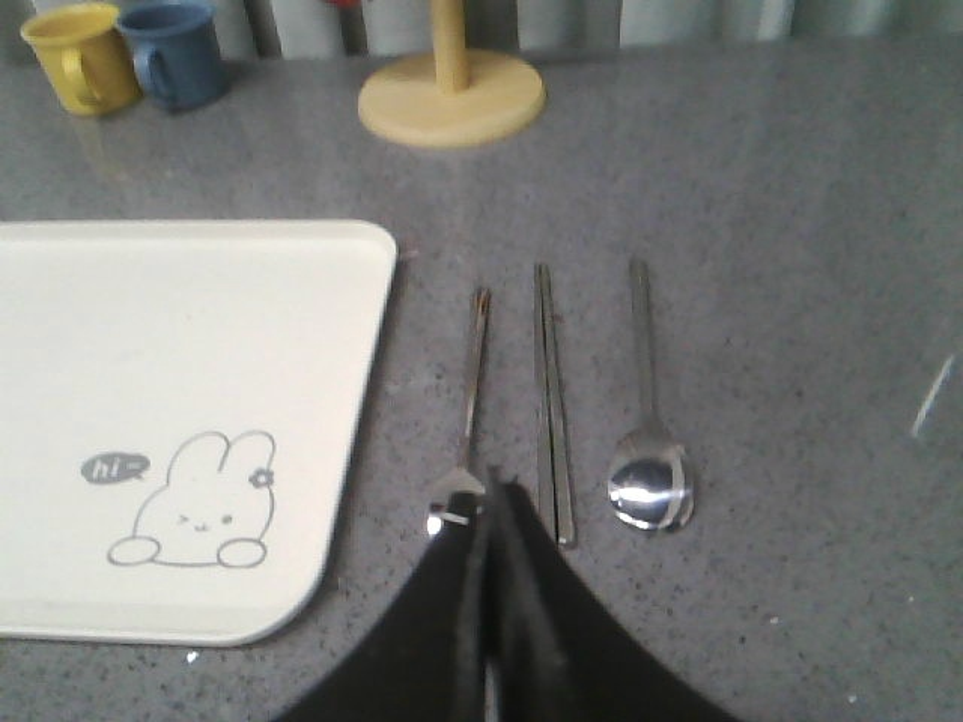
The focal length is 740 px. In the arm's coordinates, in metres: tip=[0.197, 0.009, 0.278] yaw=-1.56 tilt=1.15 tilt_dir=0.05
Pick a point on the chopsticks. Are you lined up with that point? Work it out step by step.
Chopsticks: at (551, 397)
Spot straight below the gripper: below the picture
Offset right in the picture ≈ 0.016 m
Offset up in the picture ≈ 0.180 m
Picture right, in the arm's axes = (cos(yaw), sin(yaw)) = (cos(-1.56), sin(-1.56)) = (0.011, -1.000)
Picture up, in the arm's axes = (-sin(yaw), cos(yaw)) = (1.000, 0.011)
Move = offset right × picture right + offset up × picture up = 0.016 × (0.011, -1.000) + 0.180 × (1.000, 0.011) = (0.180, -0.014) m
Goal = tip + move = (0.197, 0.009) + (0.180, -0.014) = (0.377, -0.005) m
Length of the move = √(0.180² + (-0.014)²) = 0.181 m
Lined up (within 0.02 m)? 0.181 ≥ 0.02, so no
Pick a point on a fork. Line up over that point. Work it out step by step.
Fork: at (470, 406)
Spot straight below the gripper: below the picture
Offset right in the picture ≈ -0.024 m
Offset up in the picture ≈ 0.175 m
Picture right, in the arm's axes = (cos(yaw), sin(yaw)) = (cos(-1.56), sin(-1.56)) = (0.011, -1.000)
Picture up, in the arm's axes = (-sin(yaw), cos(yaw)) = (1.000, 0.011)
Move = offset right × picture right + offset up × picture up = -0.024 × (0.011, -1.000) + 0.175 × (1.000, 0.011) = (0.175, 0.026) m
Goal = tip + move = (0.197, 0.009) + (0.175, 0.026) = (0.372, 0.035) m
Length of the move = √(0.175² + 0.026²) = 0.177 m
Lined up before moving (within 0.02 m)? 0.177 ≥ 0.02, so no
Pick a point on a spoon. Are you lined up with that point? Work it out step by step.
Spoon: at (647, 452)
Spot straight below the gripper: below the picture
Offset right in the picture ≈ 0.057 m
Offset up in the picture ≈ 0.144 m
Picture right, in the arm's axes = (cos(yaw), sin(yaw)) = (cos(-1.56), sin(-1.56)) = (0.011, -1.000)
Picture up, in the arm's axes = (-sin(yaw), cos(yaw)) = (1.000, 0.011)
Move = offset right × picture right + offset up × picture up = 0.057 × (0.011, -1.000) + 0.144 × (1.000, 0.011) = (0.145, -0.055) m
Goal = tip + move = (0.197, 0.009) + (0.145, -0.055) = (0.342, -0.046) m
Length of the move = √(0.145² + (-0.055)²) = 0.155 m
Lined up (within 0.02 m)? 0.155 ≥ 0.02, so no
